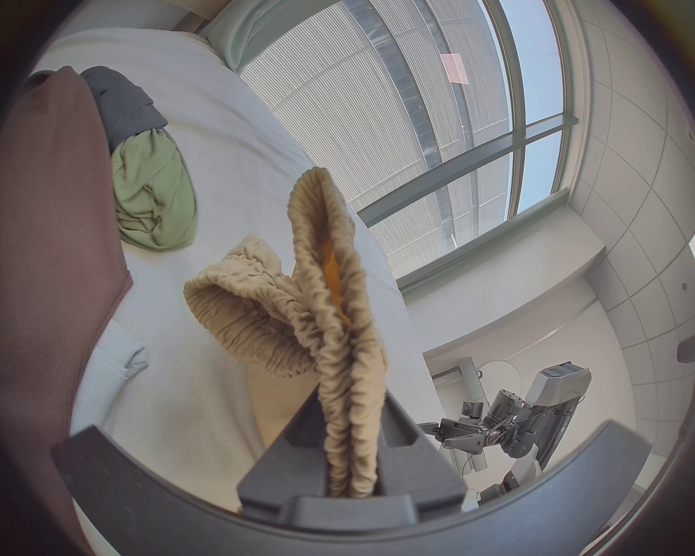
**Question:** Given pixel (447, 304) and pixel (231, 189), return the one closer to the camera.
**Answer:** pixel (231, 189)

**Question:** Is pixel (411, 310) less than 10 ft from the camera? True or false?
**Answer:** true

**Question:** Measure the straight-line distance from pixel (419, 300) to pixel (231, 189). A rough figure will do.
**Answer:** 7 ft

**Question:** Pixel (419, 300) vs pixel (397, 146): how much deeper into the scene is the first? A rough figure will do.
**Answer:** 3 ft

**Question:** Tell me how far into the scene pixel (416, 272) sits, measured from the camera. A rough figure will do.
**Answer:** 7 ft

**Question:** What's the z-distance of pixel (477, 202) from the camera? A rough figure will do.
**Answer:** 5 ft

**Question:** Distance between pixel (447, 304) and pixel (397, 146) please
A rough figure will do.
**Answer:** 5 ft

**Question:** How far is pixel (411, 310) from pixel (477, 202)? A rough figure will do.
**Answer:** 5 ft

